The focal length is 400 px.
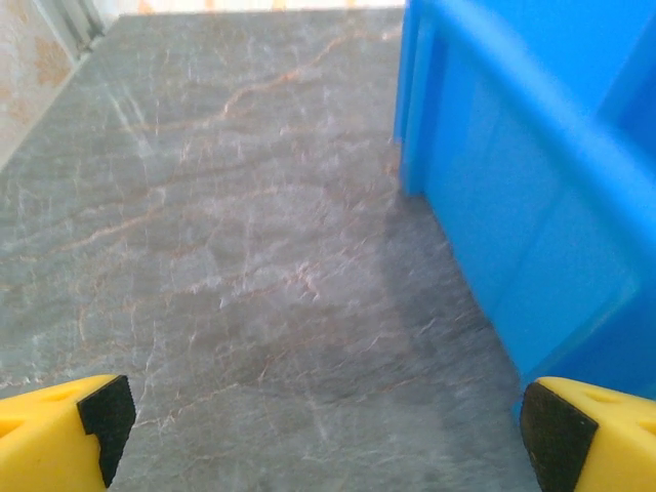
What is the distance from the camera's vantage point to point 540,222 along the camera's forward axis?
0.414 ft

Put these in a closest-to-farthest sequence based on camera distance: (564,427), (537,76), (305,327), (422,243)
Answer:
(564,427), (537,76), (305,327), (422,243)

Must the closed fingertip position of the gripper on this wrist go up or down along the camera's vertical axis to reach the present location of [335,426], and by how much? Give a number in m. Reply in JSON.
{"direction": "down", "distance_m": 0.040}

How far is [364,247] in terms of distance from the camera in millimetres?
219

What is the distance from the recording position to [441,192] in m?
0.209

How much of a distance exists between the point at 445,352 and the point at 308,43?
28.6cm

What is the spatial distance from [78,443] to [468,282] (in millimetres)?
176

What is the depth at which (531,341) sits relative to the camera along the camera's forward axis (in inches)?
5.99

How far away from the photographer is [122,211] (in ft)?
0.812

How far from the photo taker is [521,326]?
0.517 ft

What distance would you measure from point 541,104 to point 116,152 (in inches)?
10.59

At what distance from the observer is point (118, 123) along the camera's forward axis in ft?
0.985

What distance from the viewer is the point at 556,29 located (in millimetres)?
206

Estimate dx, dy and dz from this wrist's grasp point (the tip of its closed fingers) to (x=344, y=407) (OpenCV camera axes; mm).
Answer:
(8, 34, 78)

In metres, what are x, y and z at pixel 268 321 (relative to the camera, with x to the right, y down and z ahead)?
(-0.027, 0.036, 0.198)

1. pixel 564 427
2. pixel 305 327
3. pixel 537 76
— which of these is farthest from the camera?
pixel 305 327

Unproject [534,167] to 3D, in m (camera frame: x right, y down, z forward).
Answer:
(0.064, -0.024, 0.121)

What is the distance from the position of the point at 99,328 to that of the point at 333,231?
0.131m

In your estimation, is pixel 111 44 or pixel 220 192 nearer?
pixel 220 192

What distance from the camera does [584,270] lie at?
110 millimetres

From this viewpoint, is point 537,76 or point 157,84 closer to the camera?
point 537,76

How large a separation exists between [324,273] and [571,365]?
118 millimetres

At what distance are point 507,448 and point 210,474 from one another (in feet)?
0.391

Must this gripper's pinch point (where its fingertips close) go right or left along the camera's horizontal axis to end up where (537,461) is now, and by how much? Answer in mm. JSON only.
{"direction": "right", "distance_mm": 47}

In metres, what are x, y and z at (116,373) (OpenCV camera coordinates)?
(-0.097, 0.059, 0.188)

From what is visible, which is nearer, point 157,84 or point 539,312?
point 539,312

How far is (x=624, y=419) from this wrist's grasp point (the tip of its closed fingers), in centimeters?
5.7
